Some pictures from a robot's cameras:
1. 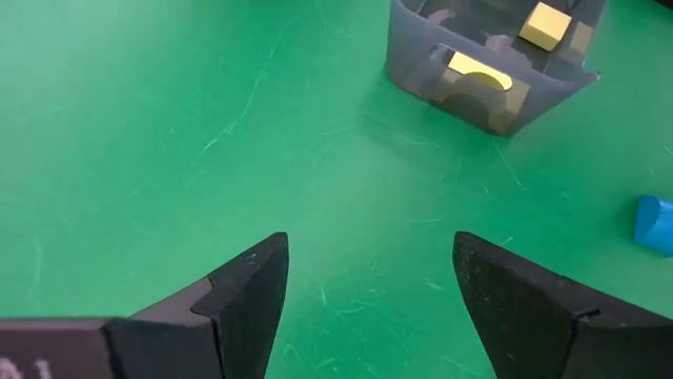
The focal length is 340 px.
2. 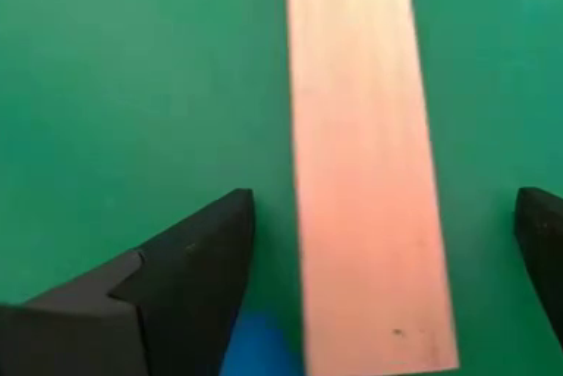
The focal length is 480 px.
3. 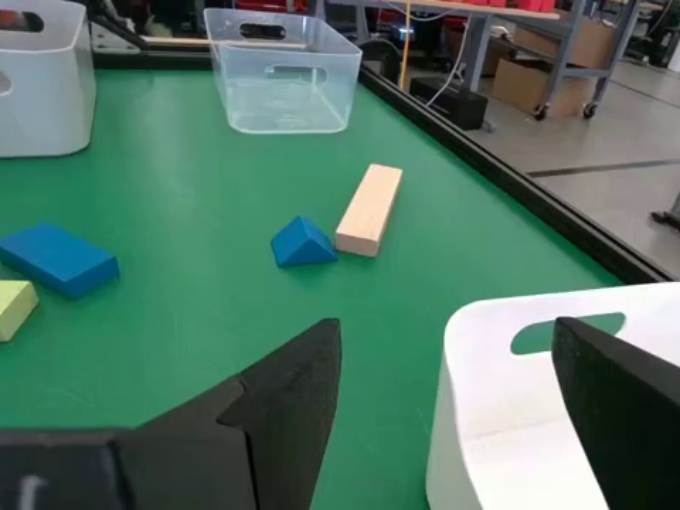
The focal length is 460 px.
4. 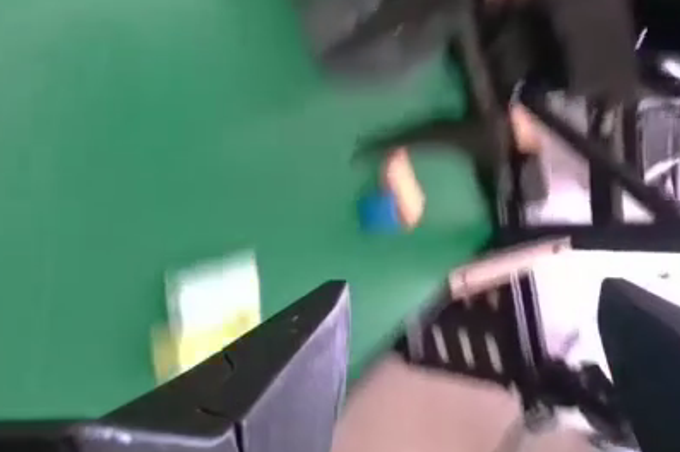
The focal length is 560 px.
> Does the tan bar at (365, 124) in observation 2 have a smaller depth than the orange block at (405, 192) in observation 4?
yes
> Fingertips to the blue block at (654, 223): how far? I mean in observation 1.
about 25 cm
